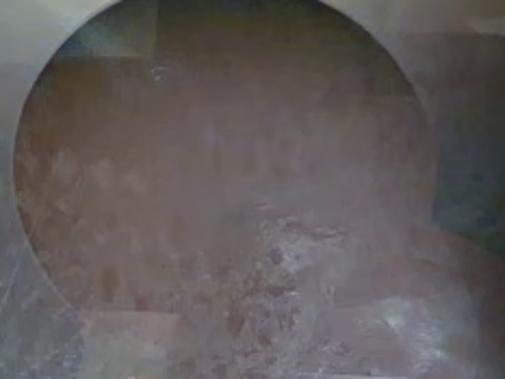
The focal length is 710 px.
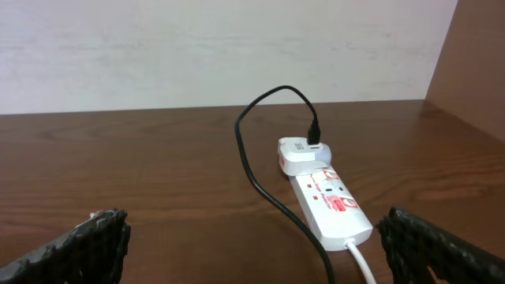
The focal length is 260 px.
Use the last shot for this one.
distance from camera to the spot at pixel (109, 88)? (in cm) Estimated at 56.3 centimetres.
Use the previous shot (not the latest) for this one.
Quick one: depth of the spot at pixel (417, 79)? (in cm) It's roughly 7.6 centimetres from the lens.
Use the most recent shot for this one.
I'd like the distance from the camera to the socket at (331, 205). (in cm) Maybe 29.7 centimetres.
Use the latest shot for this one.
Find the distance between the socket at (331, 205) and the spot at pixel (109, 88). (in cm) I'd say 51.9 centimetres.
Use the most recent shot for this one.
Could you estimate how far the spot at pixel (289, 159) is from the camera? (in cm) It's about 34.2 centimetres away.
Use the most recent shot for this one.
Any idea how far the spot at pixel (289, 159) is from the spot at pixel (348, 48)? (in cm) About 38.5 centimetres.
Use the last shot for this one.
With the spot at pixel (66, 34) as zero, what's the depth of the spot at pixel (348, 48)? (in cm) 9.1 centimetres behind.
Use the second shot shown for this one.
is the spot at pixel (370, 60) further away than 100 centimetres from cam no
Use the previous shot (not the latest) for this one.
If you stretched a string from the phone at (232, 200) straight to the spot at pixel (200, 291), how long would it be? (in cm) Looks like 1.3 centimetres.
